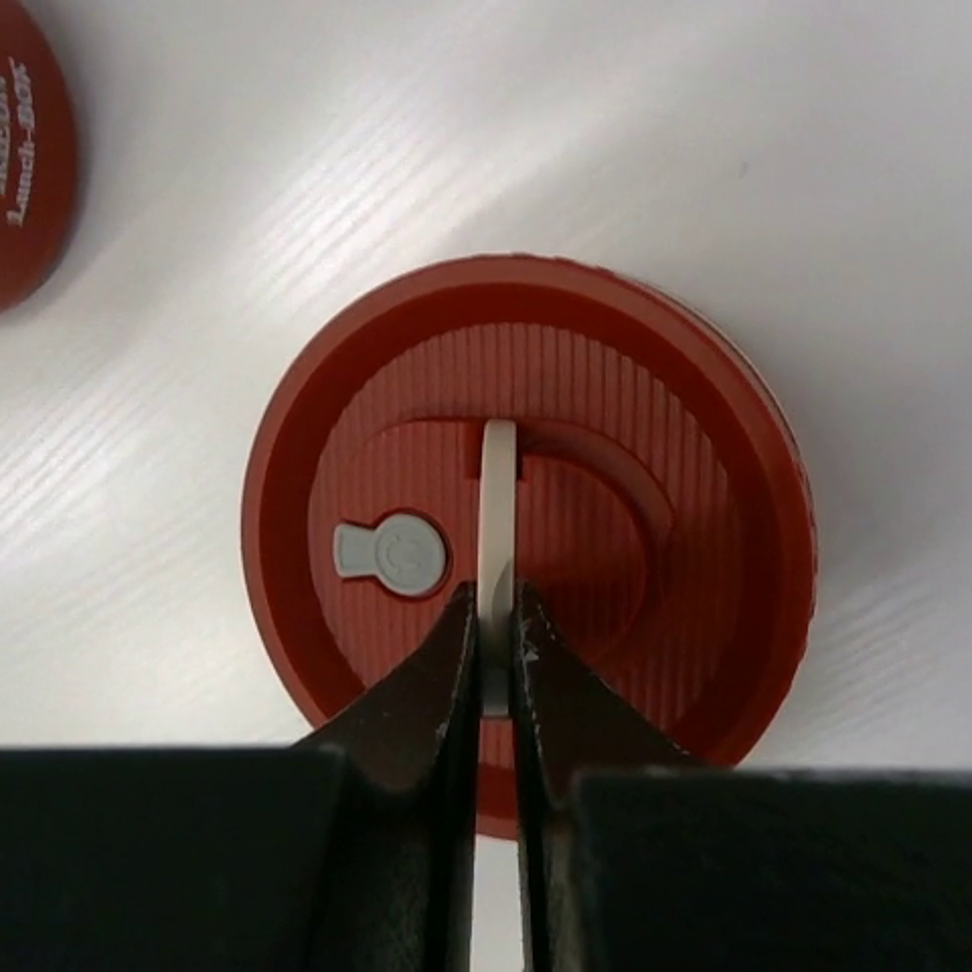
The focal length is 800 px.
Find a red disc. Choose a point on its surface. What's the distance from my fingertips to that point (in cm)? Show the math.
Where the fingertips would meet: pixel (496, 600), depth ≈ 14.9 cm
Red disc: pixel (667, 545), depth ≈ 14.9 cm
Ahead = object depth − fingertip depth = 14.9 − 14.9 = 0.0 cm
Right of the fingertips ≈ 3.2 cm
Down from the fingertips ≈ -1.0 cm
Distance = √(ahead² + right² + down²) = √(0.0² + 3.2² + (-1.0)²) = 3.4 cm
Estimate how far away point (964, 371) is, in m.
0.18
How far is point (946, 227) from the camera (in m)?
0.17
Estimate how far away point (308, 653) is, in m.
0.16
